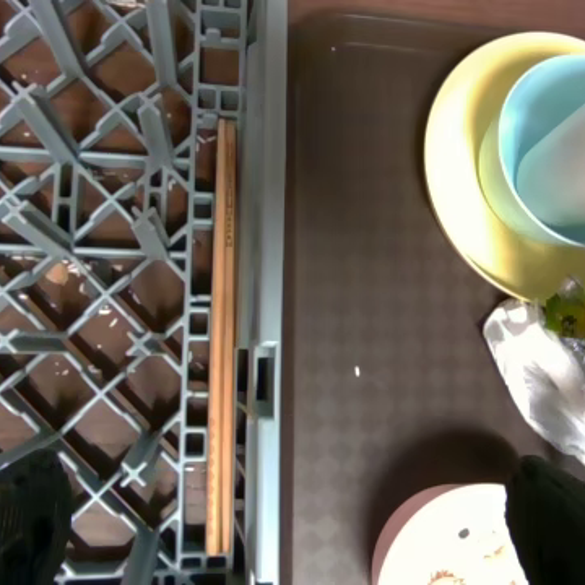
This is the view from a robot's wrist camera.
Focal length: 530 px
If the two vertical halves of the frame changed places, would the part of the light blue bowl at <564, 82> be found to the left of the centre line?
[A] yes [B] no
[A] yes
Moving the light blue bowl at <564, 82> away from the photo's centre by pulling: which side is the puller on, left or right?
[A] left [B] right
[B] right
